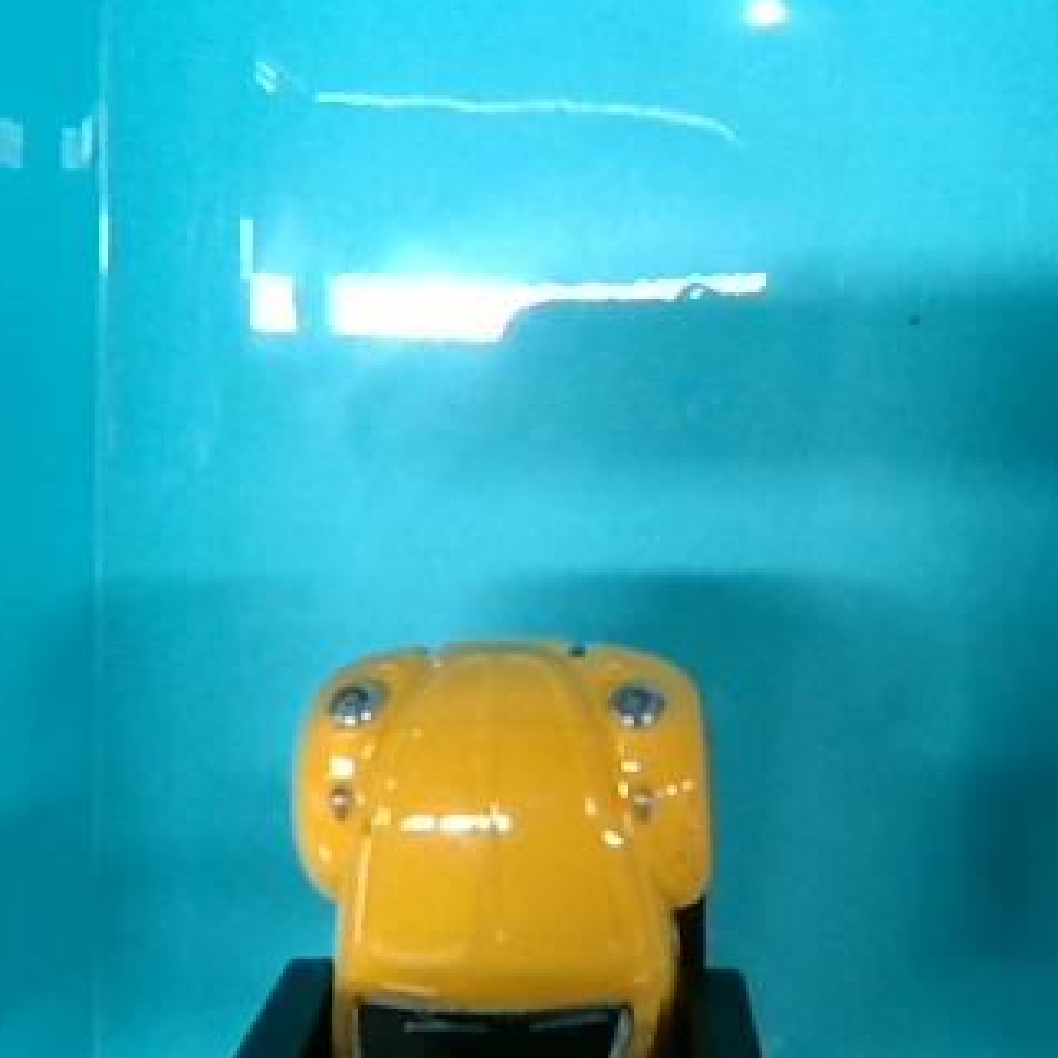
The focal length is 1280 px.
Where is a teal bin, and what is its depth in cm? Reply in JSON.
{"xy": [980, 277], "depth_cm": 20.2}
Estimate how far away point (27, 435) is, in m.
0.20
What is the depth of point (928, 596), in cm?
21.4
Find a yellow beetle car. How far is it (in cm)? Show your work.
Pixel: (504, 836)
Edges: (333, 1008), (668, 1008)
Span in the image = 668 - 333 = 335 px
Physical span ≈ 3.6 cm
Distance = focal length * physical span / span in the image = 1280 * 3.6 / 335 = 13.8 cm
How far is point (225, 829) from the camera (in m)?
0.23
